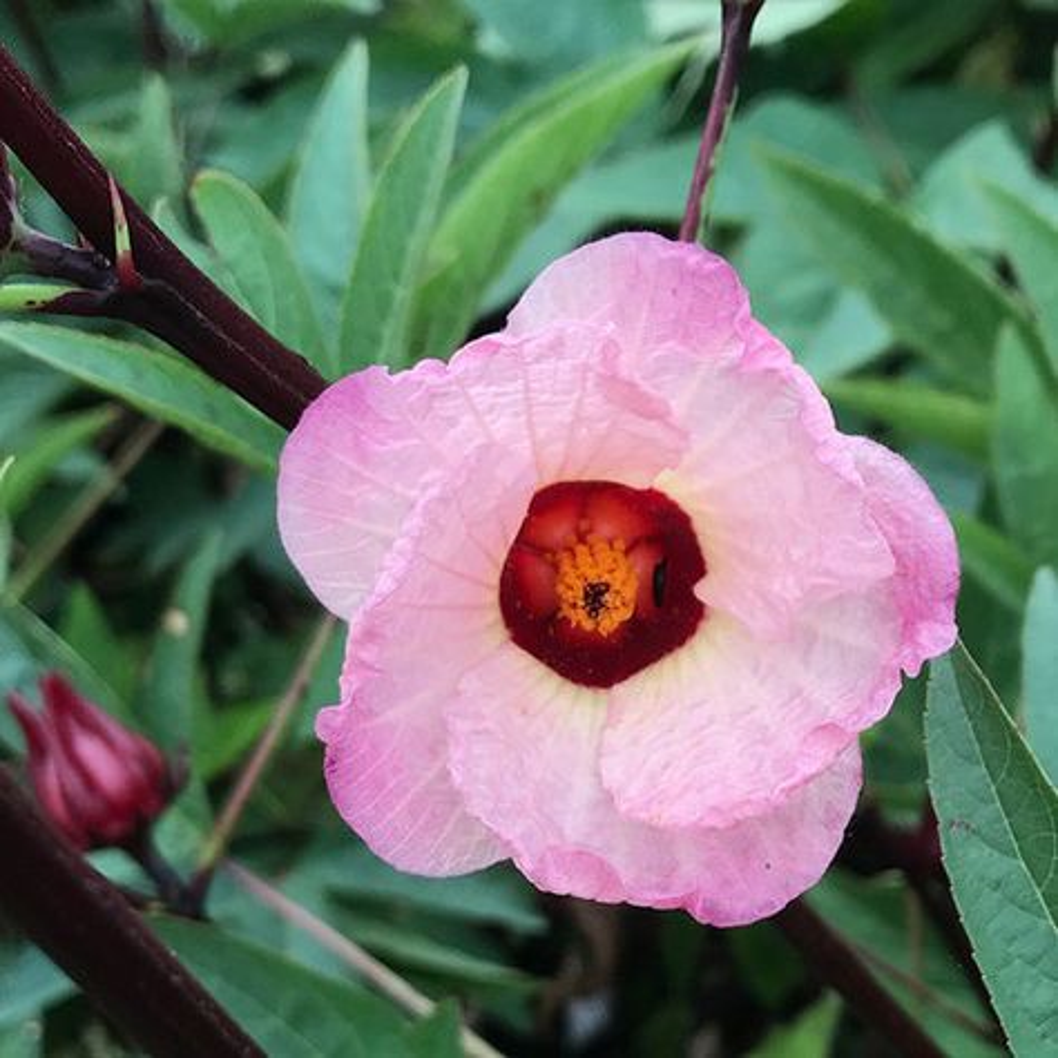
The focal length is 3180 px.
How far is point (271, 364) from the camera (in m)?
0.408
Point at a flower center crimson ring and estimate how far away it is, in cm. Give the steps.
Position in the image: (601, 581)
Edge pixels: (534, 655), (672, 503)
Apparent size = √((672 - 534)² + (655 - 503)²) = 205 px
True size ≈ 2.9 cm
Depth = focal length · true size / apparent size = 3180 · 2.9 / 205 = 45.0 cm
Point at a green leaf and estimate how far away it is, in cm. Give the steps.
Position in the image: (525, 186)
Edge pixels: (414, 351), (675, 45)
Apparent size = √((675 - 414)² + (351 - 45)²) = 402 px
True size ≈ 6.7 cm
Depth = focal length · true size / apparent size = 3180 · 6.7 / 402 = 53.0 cm
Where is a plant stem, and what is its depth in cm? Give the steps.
Position in the image: (260, 757)
Edge pixels: (193, 891), (331, 617)
Apparent size = √((331 - 193)² + (891 - 617)²) = 307 px
True size ≈ 5.3 cm
Depth = focal length · true size / apparent size = 3180 · 5.3 / 307 = 54.9 cm
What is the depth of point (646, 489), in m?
0.434
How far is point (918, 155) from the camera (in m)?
0.743
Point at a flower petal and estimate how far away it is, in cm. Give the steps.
Position in the image: (594, 838)
Edge pixels: (451, 735), (813, 882)
Apparent size = √((813 - 451)² + (882 - 735)²) = 391 px
True size ≈ 5.0 cm
Depth = focal length · true size / apparent size = 3180 · 5.0 / 391 = 40.7 cm
